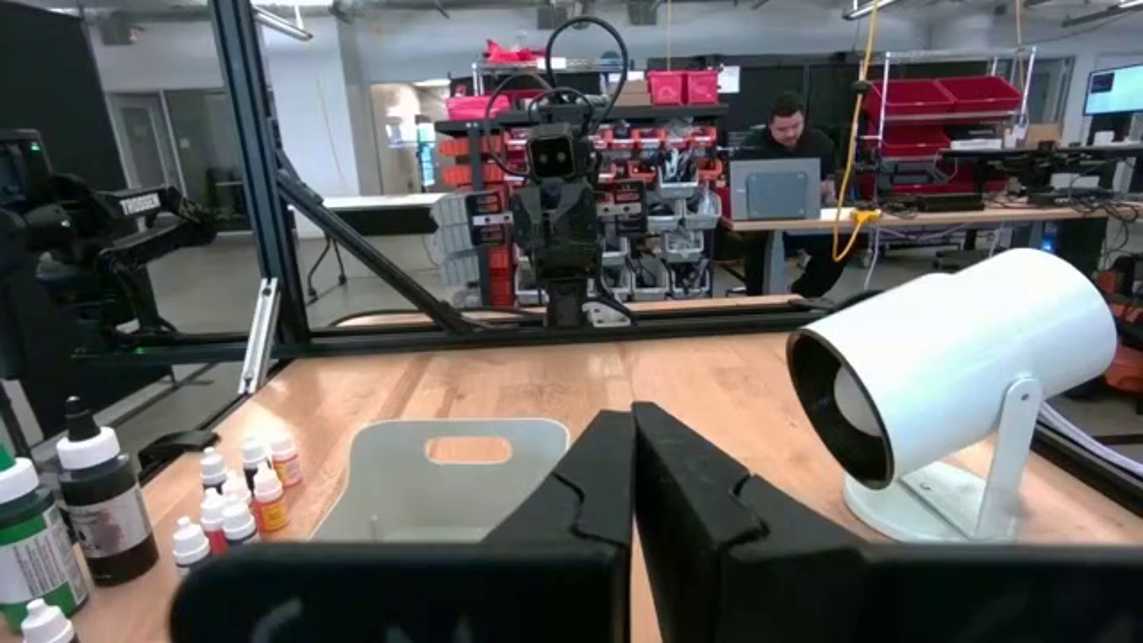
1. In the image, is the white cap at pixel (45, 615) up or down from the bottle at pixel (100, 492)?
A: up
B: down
B
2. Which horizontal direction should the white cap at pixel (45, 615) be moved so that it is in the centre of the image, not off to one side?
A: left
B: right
B
